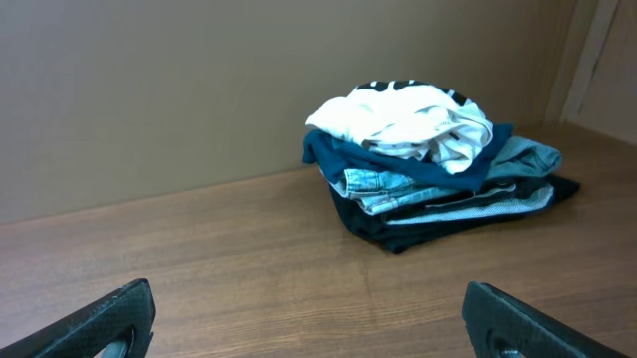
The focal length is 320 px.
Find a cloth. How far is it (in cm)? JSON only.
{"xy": [399, 117], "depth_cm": 40.5}
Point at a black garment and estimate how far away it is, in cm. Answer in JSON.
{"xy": [394, 237], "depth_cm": 38.9}
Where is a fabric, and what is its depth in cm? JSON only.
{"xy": [383, 190], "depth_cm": 40.8}
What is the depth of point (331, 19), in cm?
51.5
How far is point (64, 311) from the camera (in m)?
0.39
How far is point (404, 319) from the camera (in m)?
0.30
